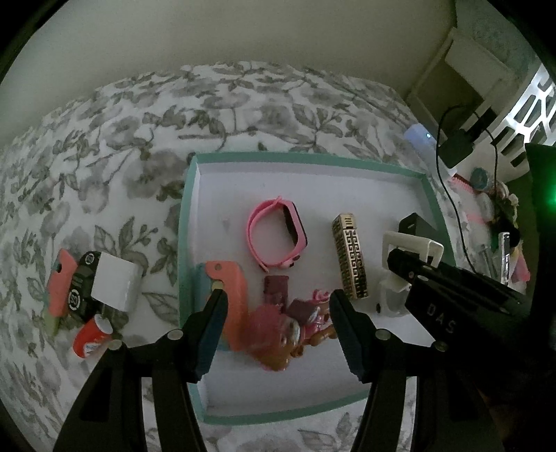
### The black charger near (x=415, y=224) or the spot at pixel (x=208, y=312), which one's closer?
The spot at pixel (x=208, y=312).

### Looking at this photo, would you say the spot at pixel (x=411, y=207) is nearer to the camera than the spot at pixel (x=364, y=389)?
No.

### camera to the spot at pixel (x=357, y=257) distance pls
About 0.18 m.

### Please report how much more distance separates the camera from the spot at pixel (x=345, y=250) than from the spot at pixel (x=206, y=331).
About 0.10 m.

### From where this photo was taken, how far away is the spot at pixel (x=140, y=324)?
About 0.15 m.

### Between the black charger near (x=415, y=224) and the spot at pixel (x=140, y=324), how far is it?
About 0.29 m.

